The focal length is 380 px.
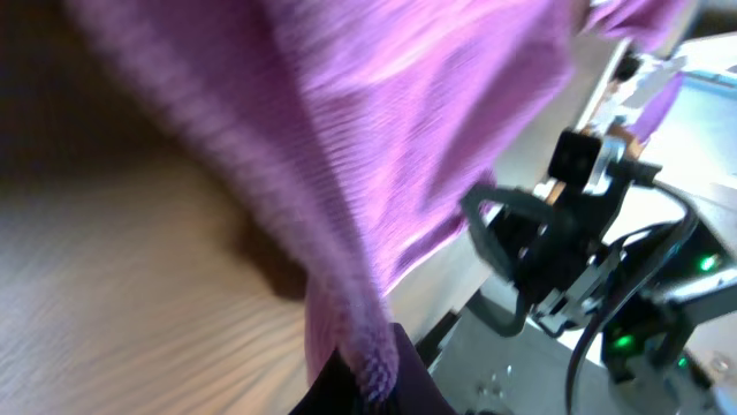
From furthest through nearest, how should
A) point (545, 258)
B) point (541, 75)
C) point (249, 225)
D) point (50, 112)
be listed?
1. point (545, 258)
2. point (541, 75)
3. point (249, 225)
4. point (50, 112)

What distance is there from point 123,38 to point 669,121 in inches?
90.04

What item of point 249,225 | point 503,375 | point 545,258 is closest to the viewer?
point 249,225

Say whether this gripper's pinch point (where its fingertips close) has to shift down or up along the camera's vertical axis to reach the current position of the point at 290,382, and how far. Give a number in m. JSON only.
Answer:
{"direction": "down", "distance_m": 0.066}

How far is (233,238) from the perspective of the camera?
0.115 metres

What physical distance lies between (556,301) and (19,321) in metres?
0.281

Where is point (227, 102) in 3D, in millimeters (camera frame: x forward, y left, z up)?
(87, 34, 25)

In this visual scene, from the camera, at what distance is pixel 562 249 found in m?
0.273

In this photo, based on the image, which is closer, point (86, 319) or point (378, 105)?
point (86, 319)

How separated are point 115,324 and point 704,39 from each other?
1.535 metres

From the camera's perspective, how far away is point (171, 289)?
10.4 cm

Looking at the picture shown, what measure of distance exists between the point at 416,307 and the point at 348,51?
0.327 meters

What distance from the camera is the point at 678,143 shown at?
1.776m

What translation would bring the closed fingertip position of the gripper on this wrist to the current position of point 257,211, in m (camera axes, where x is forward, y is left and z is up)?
(0.023, 0.035, 0.033)

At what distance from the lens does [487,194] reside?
255mm

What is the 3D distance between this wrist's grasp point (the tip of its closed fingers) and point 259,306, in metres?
0.067

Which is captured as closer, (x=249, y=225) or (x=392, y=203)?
(x=249, y=225)

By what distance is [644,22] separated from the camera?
0.412 metres

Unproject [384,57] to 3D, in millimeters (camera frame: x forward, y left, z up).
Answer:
(124, -4, 50)

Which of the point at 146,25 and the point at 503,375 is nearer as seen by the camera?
the point at 146,25

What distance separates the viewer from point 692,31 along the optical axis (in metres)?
1.105

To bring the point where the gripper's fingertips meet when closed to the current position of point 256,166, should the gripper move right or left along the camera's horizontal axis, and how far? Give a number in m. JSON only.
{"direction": "left", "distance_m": 0.031}

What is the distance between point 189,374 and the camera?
130 millimetres

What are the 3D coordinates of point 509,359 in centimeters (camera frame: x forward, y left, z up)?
(273.2, -101.5, -110.7)

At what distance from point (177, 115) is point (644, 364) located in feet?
1.175

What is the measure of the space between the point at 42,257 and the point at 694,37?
1.546m

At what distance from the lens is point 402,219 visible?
208 mm
